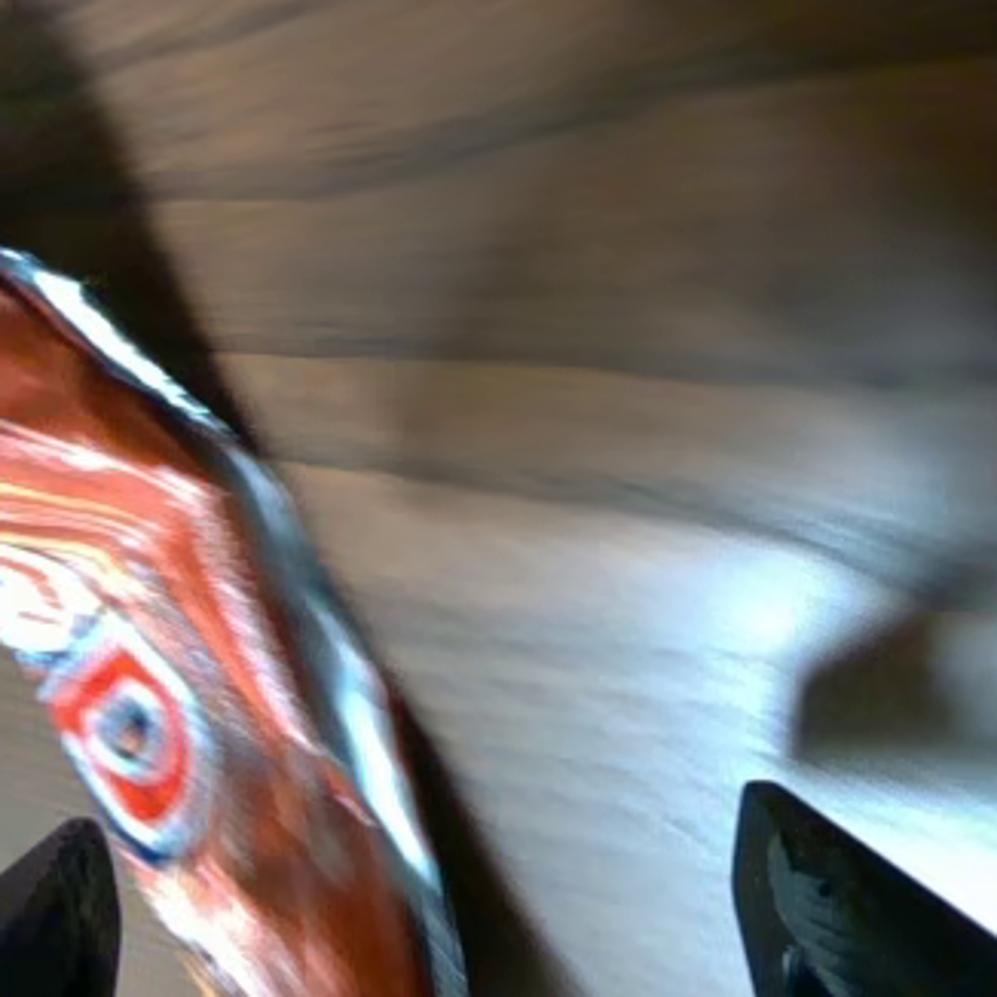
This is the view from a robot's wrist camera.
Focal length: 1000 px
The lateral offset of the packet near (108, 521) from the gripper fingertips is 37 millimetres to the left.
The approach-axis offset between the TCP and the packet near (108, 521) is 44 millimetres.
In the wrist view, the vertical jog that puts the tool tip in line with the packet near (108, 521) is 18 millimetres up.
